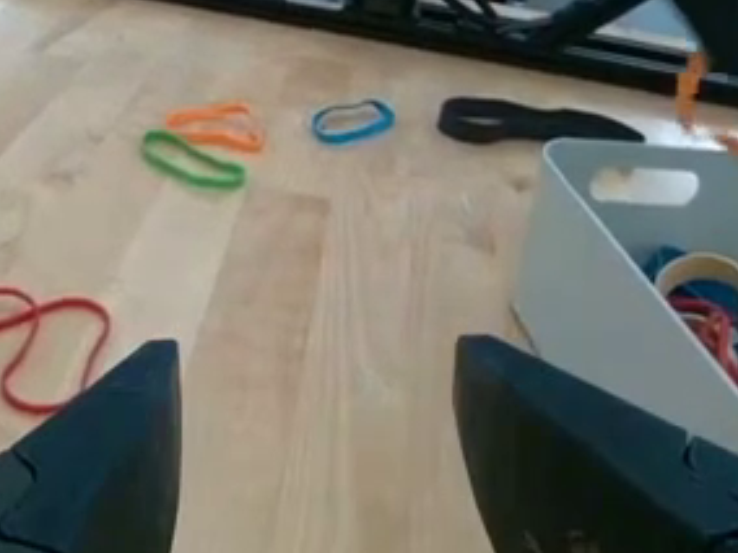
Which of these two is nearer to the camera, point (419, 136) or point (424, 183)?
point (424, 183)

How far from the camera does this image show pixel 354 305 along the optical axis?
40.5cm

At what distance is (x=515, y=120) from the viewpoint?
604 mm

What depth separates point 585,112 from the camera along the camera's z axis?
63.6 centimetres

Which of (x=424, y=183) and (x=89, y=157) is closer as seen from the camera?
(x=89, y=157)

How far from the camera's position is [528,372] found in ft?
0.32

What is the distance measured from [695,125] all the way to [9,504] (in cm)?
69.8

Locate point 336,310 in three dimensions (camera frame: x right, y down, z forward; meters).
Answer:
(-0.017, 0.015, 0.398)

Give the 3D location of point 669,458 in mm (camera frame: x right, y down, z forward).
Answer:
(25, 15, 77)

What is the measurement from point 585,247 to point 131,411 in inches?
11.50

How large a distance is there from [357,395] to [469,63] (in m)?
0.42

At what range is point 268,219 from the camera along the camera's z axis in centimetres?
44.8

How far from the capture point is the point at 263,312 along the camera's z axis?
386 mm

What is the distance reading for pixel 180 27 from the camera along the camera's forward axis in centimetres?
65.0

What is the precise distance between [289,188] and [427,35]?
11.51 inches

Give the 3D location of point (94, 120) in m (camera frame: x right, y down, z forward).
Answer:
(-0.170, -0.096, 0.498)

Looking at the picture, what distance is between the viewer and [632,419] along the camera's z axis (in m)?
0.09

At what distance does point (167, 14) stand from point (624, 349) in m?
0.49

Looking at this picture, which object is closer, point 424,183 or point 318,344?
point 318,344

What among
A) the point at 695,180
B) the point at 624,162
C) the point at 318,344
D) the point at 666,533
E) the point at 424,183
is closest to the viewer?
the point at 666,533

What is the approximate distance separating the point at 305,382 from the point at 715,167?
230 mm

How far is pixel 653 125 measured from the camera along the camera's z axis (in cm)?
67.3

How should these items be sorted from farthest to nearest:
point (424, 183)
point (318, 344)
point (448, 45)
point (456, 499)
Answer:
1. point (448, 45)
2. point (424, 183)
3. point (318, 344)
4. point (456, 499)
